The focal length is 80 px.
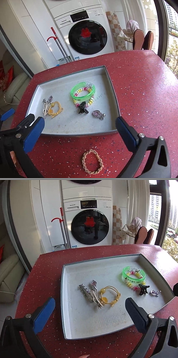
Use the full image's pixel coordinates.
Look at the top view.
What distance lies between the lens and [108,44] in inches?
40.52

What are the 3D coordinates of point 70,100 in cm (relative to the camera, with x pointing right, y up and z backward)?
(-5.8, -3.7, -25.8)

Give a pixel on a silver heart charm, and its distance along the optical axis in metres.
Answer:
[98,114], 0.201 metres

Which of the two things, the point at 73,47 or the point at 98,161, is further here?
the point at 73,47

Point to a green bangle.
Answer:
(82, 91)

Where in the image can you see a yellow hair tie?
(54, 108)

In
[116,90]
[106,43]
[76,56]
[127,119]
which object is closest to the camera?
[127,119]

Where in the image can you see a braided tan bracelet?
(93,161)

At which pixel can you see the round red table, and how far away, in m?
(150, 96), 0.197 m

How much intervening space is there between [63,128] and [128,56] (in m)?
0.38

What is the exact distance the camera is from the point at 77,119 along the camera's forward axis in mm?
211

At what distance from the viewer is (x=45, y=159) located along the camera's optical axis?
14.6cm

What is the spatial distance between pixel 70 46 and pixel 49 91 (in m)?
0.92

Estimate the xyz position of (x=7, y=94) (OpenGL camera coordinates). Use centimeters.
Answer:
(-96.4, -4.4, -65.4)

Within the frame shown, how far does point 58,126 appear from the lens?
20.9 cm

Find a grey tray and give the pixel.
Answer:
[76,133]

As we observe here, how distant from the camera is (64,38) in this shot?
91.9cm

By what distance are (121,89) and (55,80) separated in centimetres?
24.5

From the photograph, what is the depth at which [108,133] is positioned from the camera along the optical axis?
0.15 meters

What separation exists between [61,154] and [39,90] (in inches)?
10.97

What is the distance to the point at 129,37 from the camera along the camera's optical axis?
676mm

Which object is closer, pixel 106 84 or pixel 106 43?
pixel 106 84

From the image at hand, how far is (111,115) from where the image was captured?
19.4cm
